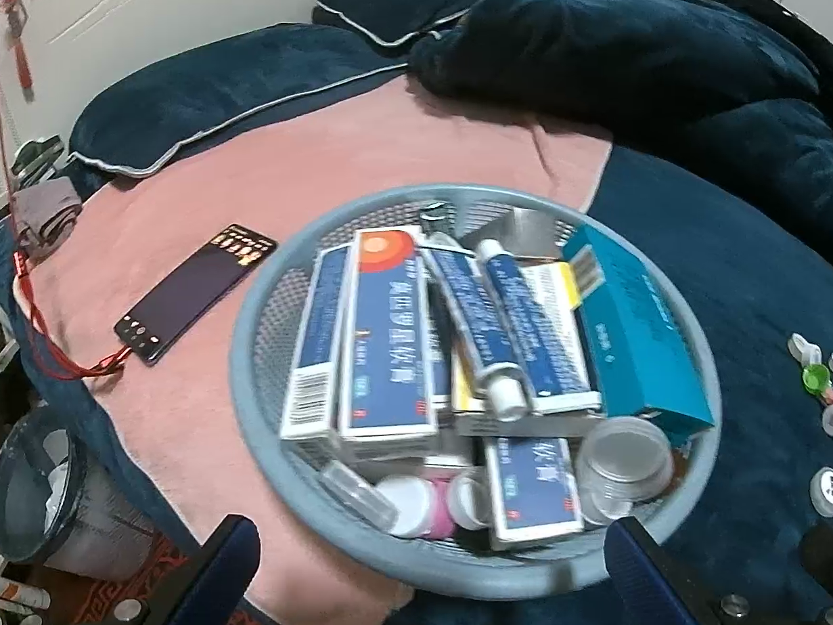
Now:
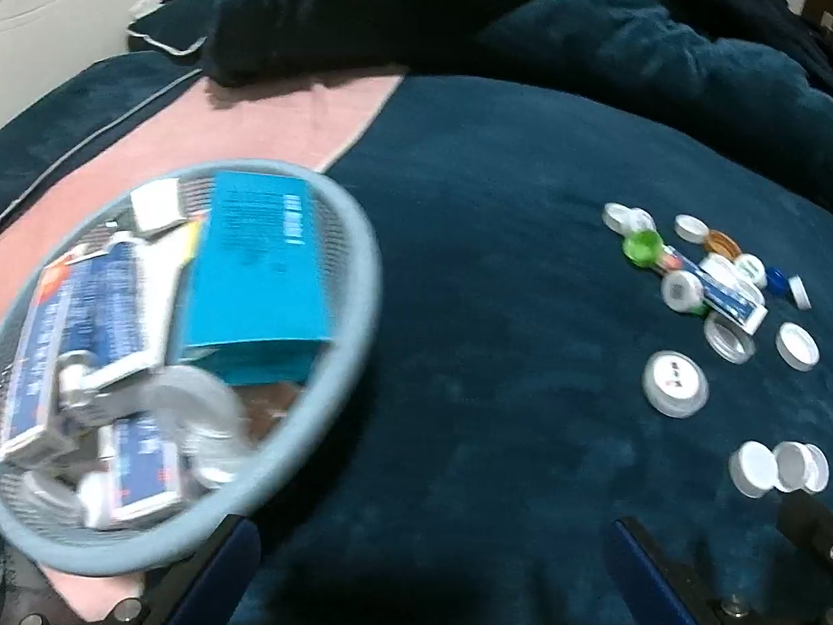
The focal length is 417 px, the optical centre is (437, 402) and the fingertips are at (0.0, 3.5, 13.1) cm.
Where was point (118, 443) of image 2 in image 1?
[498, 461]
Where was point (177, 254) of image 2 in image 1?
[562, 294]
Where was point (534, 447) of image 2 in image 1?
[753, 522]
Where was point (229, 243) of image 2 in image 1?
[637, 312]
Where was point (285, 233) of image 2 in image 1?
[661, 316]
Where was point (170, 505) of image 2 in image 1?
[564, 534]
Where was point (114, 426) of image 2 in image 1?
[494, 442]
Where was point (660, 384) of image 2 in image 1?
[823, 491]
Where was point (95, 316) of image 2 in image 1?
[513, 330]
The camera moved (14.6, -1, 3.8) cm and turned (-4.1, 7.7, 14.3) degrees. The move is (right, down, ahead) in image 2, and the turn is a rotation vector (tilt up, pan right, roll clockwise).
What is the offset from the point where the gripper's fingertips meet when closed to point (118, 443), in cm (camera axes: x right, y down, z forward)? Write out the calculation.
Same point in image 1: (498, 461)
Lens distortion: too large to triangulate
Estimated depth ≈ 14.2 cm
Right of the camera ≈ -13.9 cm
Down from the camera ≈ 1.8 cm
From the fingertips = (right, down, depth) - fingertips = (-13.9, 1.8, 14.2) - (0.0, 3.5, 13.1) = (-13.9, -1.7, 1.1) cm
Is that point where the fingertips would close? no
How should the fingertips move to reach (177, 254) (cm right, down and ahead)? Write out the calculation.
Same point in image 1: (562, 294)
Lens distortion: too large to triangulate
Estimated depth ≈ 16.4 cm
Right of the camera ≈ -12.5 cm
Down from the camera ≈ -7.1 cm
From the fingertips = (right, down, depth) - fingertips = (-12.5, -7.1, 16.4) - (0.0, 3.5, 13.1) = (-12.5, -10.6, 3.3) cm
Is that point where the fingertips would close? no
